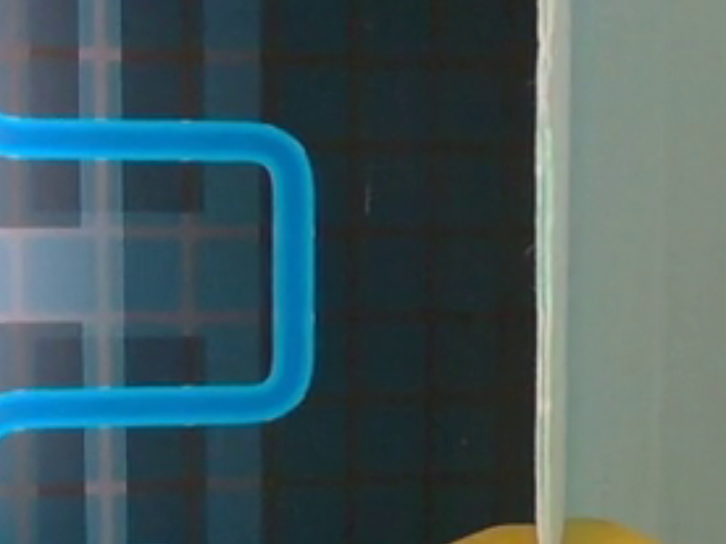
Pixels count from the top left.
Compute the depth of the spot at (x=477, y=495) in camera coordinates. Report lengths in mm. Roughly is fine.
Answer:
478 millimetres
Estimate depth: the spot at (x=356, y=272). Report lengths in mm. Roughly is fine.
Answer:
464 millimetres
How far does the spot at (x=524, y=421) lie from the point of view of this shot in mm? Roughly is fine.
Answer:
472 millimetres
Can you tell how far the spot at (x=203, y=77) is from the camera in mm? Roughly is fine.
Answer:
453 millimetres
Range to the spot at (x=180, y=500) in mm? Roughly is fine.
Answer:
480 millimetres
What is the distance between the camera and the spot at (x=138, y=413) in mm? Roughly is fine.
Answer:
474 millimetres
